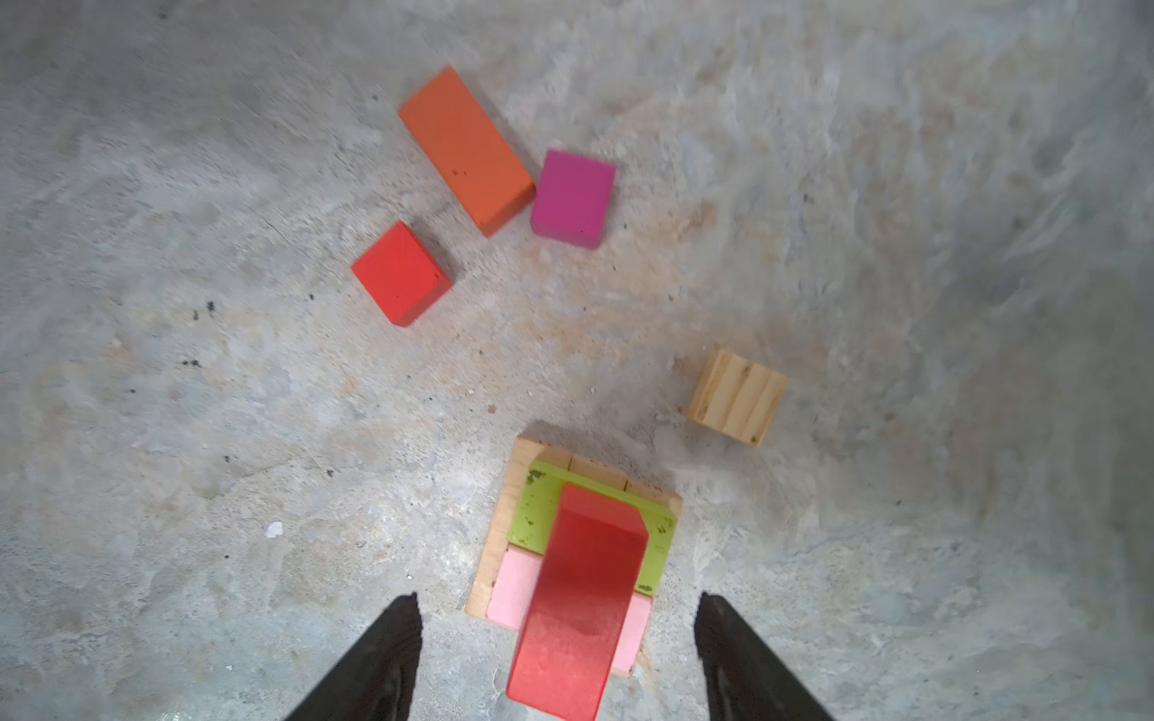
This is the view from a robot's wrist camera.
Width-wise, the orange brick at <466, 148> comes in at 3cm.
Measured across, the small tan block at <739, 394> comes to 3cm.
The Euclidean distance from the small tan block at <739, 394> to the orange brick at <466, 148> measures 15cm.
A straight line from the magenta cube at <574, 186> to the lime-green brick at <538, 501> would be 12cm long.
